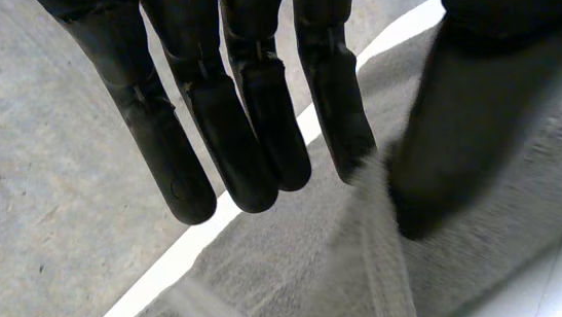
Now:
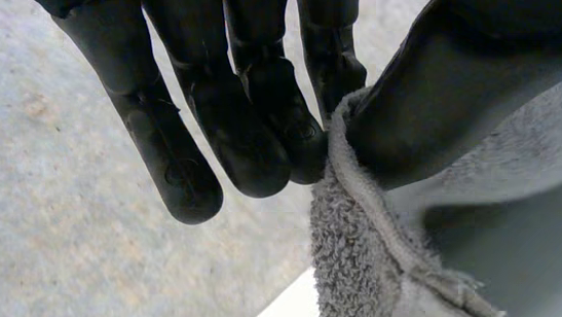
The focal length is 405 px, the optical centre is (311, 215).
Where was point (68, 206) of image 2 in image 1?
out of view
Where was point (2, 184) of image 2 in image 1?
out of view
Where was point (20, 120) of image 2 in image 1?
out of view
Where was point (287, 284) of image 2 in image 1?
[140, 272]
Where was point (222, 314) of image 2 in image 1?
[61, 315]
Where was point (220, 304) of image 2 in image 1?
[57, 304]
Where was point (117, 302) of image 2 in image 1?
out of view
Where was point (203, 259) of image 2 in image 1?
[28, 256]
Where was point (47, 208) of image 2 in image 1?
out of view
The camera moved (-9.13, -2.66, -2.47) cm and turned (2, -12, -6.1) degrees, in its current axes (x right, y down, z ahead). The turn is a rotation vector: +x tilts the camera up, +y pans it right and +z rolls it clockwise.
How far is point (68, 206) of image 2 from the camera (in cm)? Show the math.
Same point in image 1: out of view, so can't triangulate
Depth ~ 52.3 cm
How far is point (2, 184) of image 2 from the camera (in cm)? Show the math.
Same point in image 1: out of view, so can't triangulate
Depth ~ 49.4 cm
